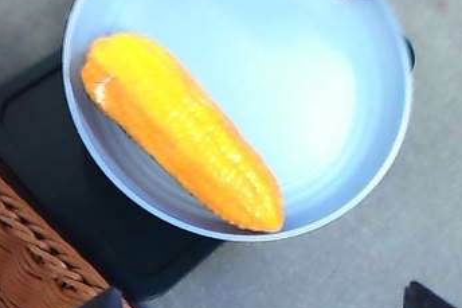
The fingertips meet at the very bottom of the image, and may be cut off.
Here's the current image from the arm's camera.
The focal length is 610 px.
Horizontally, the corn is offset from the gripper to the left.
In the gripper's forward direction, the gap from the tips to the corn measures twenty-one centimetres.
